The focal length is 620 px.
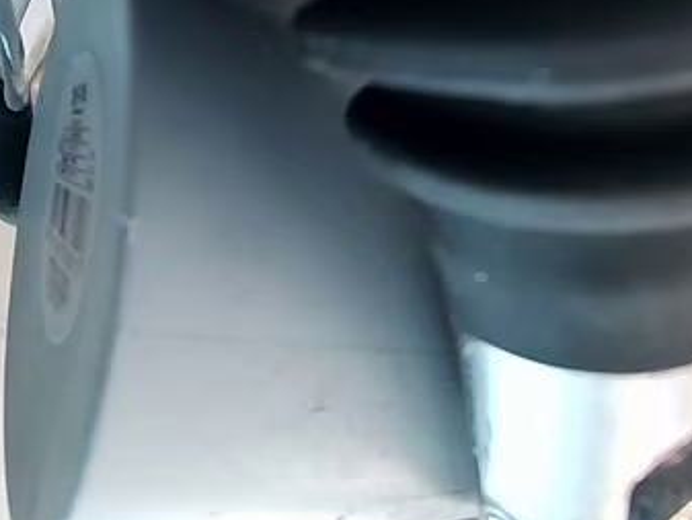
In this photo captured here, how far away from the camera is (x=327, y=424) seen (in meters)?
0.08

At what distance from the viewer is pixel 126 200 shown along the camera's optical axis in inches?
2.56

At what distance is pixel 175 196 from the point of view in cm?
6.7

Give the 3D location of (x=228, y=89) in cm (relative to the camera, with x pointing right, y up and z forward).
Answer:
(-1.4, 2.1, 7.2)

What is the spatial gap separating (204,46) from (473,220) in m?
0.04

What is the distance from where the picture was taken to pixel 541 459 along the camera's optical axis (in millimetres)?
78

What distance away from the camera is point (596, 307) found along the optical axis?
0.07 metres

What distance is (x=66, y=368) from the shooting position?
0.07m

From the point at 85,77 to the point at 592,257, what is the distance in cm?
6.5

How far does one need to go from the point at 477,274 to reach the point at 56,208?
5.9cm

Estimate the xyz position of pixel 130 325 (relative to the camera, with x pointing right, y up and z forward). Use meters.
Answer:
(-0.023, -0.007, 0.064)

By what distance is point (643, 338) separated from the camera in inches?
2.76

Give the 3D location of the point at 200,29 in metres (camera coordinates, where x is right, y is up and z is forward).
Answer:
(-0.018, 0.028, 0.072)

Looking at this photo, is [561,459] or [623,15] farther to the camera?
[561,459]

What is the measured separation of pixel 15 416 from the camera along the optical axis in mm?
96

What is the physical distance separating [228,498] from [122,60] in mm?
52

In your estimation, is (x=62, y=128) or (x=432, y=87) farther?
(x=62, y=128)

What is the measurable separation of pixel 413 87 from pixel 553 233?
0.065 feet

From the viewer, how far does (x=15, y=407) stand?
0.318ft

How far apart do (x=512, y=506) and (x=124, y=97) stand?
0.07 meters

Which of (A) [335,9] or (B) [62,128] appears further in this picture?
(B) [62,128]
